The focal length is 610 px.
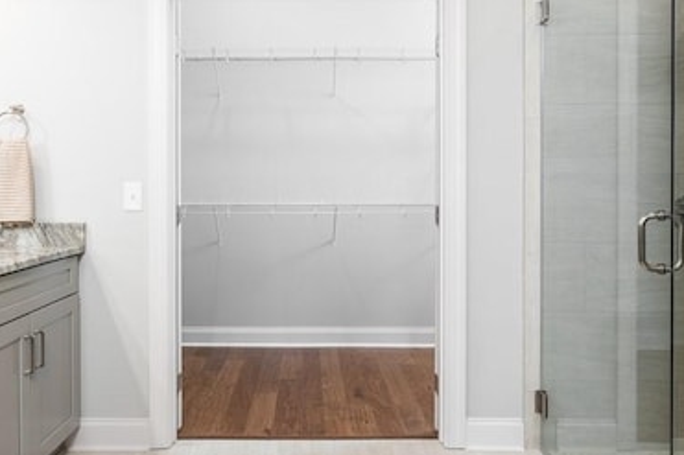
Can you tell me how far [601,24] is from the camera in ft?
6.70

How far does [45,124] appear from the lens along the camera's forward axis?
2469 millimetres

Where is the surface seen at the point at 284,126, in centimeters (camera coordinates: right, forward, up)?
(-39, 403, 69)

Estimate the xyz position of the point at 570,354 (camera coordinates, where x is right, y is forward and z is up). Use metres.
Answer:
(0.85, 2.37, -0.47)

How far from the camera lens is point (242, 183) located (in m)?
4.07

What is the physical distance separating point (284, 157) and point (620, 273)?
2.49m

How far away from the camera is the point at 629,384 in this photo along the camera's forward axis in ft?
6.44

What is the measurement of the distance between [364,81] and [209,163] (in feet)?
3.86

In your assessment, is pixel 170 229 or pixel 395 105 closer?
pixel 170 229

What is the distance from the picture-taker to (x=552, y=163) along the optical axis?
2456mm

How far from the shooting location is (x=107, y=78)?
2.46 meters

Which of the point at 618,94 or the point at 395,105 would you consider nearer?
the point at 618,94

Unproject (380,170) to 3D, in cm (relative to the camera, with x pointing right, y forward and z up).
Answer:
(26, 409, 39)

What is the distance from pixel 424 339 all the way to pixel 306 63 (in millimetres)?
2043

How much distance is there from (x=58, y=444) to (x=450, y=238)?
174 centimetres

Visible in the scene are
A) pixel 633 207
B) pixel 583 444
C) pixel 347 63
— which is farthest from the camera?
pixel 347 63

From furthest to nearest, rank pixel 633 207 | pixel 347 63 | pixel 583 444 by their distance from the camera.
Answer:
pixel 347 63 > pixel 583 444 > pixel 633 207

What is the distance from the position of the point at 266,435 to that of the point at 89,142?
1.49m

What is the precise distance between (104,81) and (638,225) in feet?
6.76

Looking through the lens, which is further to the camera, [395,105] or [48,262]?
[395,105]

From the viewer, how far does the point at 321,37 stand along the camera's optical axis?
3.98 m

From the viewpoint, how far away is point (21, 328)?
6.60 feet

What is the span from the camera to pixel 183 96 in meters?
3.99
